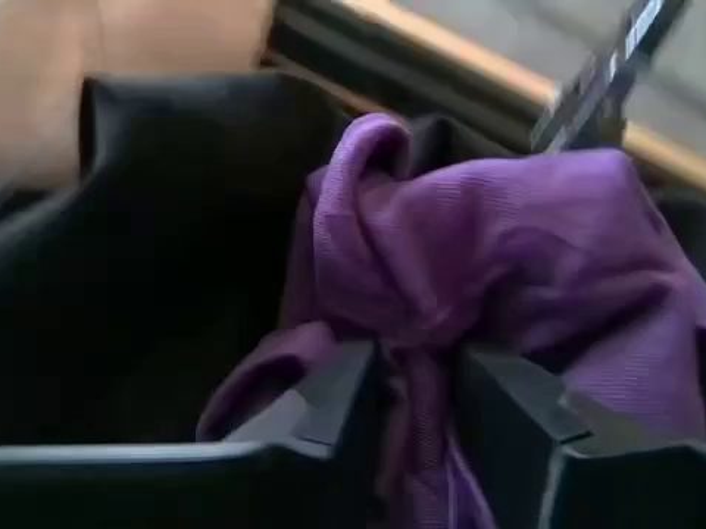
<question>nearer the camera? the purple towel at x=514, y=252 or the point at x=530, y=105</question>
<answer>purple towel at x=514, y=252</answer>
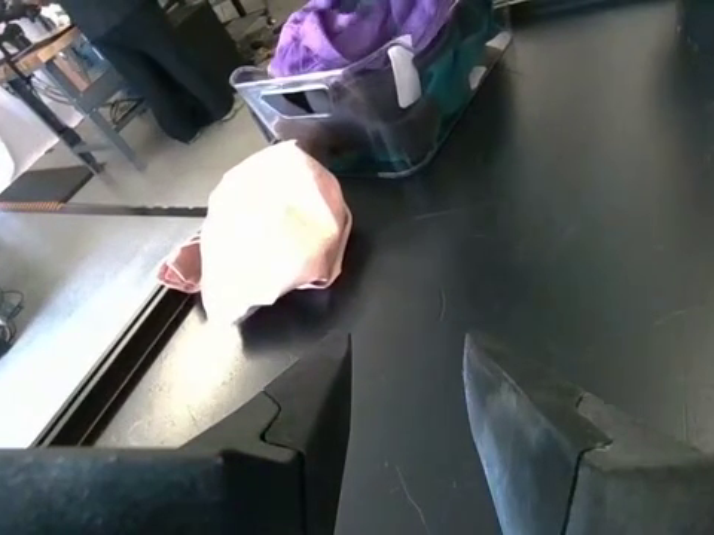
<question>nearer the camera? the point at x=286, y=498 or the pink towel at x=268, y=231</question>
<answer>point at x=286, y=498</answer>
